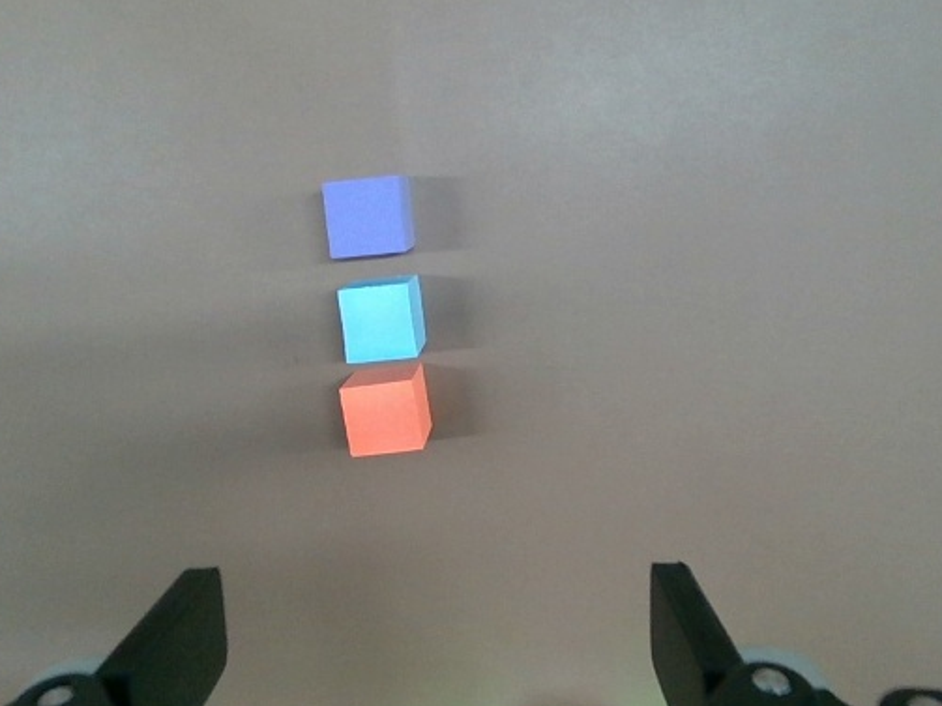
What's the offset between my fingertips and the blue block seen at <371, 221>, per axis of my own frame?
75 mm left, 84 mm up, 423 mm forward
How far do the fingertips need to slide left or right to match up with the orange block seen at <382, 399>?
70 mm left
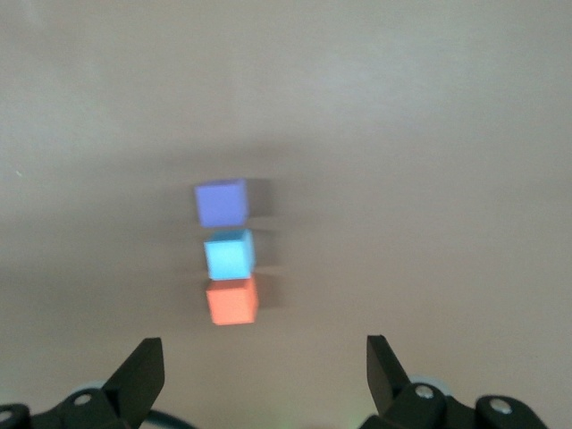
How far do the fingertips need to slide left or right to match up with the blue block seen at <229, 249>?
77 mm left
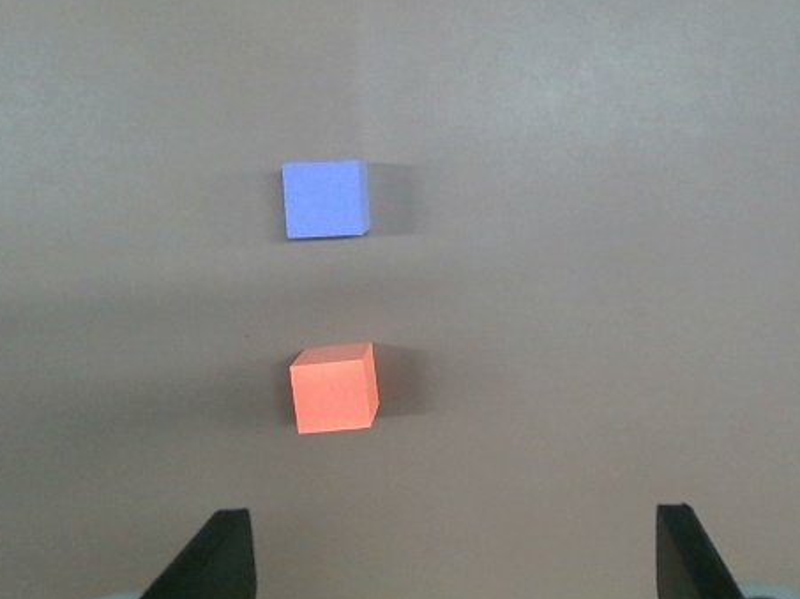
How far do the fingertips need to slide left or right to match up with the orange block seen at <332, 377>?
127 mm left
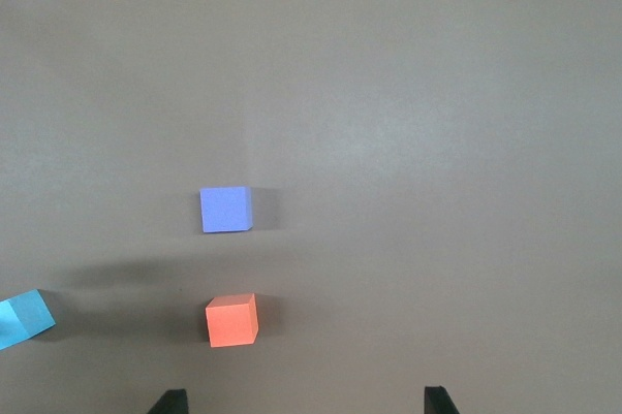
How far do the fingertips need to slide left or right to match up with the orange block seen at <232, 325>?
130 mm left
